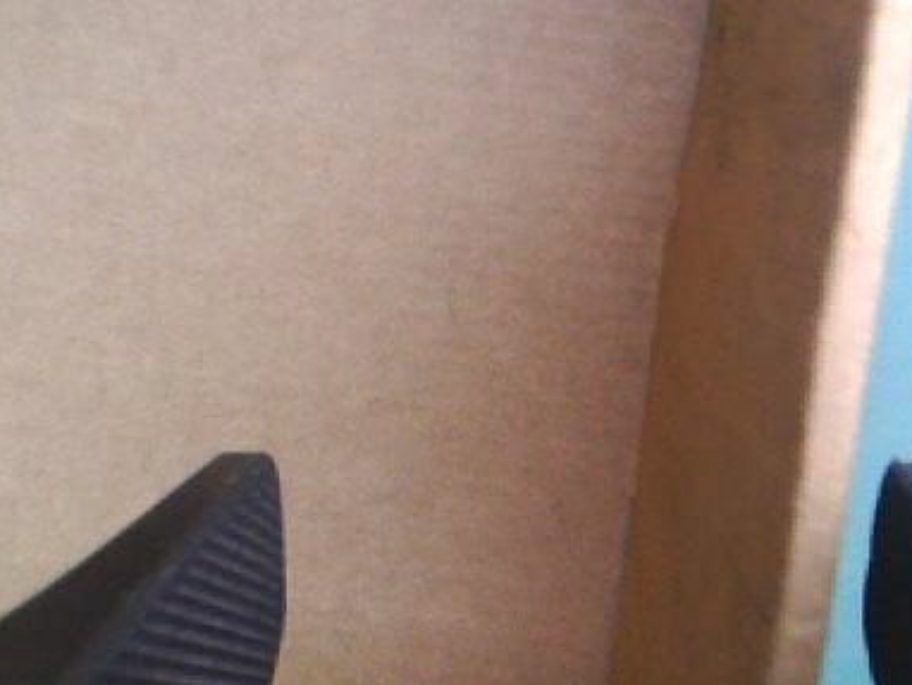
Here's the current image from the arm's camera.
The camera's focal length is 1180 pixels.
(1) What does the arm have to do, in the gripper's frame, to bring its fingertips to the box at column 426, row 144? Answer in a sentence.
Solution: To touch the box at column 426, row 144, the robot must shift its gripper 2.2 centimeters to the left, 2.3 centimeters up and 6.5 centimeters forward.
